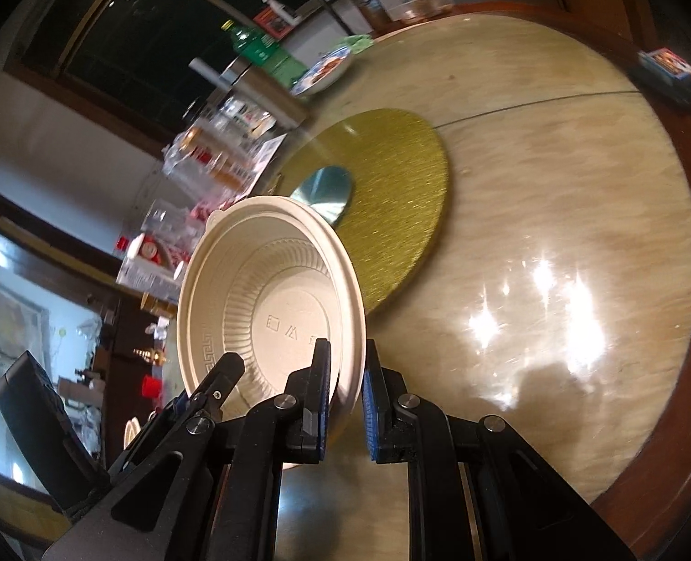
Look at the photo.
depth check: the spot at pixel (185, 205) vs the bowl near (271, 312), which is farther spot at pixel (185, 205)
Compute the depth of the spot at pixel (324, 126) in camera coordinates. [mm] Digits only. 453
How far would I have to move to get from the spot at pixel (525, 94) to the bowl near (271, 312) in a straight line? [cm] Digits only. 34.0
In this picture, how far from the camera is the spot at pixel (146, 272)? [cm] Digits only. 40.9
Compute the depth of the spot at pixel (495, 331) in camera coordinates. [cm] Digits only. 17.5
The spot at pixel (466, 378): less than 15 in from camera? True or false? true
